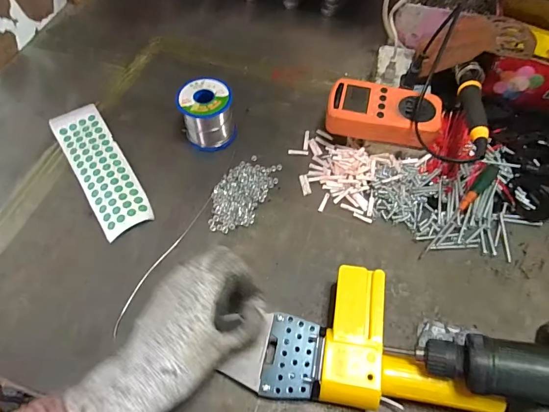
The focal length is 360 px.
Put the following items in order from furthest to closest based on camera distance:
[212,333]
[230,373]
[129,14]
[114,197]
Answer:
[129,14] → [114,197] → [230,373] → [212,333]

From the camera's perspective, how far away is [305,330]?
33.2cm

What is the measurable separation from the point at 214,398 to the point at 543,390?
0.255 m

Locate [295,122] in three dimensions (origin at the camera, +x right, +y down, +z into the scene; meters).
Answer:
(0.028, -0.113, 0.497)

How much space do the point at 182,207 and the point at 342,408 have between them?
10.53 inches

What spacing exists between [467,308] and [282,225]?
0.212 metres

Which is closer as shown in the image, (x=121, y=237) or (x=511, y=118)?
(x=121, y=237)

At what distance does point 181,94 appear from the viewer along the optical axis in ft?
1.432

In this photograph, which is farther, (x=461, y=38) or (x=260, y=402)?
(x=461, y=38)

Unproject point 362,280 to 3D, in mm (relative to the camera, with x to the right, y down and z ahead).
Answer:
(81, 68, 333)

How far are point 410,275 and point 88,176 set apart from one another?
39.0 centimetres

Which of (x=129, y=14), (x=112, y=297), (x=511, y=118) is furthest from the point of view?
(x=129, y=14)

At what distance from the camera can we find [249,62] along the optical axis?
0.571 m

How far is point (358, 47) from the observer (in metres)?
0.590

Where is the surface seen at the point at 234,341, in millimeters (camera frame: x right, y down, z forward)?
(-31, 106, 284)

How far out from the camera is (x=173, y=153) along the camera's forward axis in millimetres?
473

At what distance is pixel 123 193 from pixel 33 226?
0.105 m

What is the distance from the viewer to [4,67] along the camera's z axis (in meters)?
0.551

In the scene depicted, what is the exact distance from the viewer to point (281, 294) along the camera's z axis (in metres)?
0.382

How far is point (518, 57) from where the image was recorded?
44.7 centimetres

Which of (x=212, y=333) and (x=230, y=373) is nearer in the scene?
(x=212, y=333)

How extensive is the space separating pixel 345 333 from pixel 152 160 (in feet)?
1.027

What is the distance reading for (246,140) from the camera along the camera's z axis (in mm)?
484
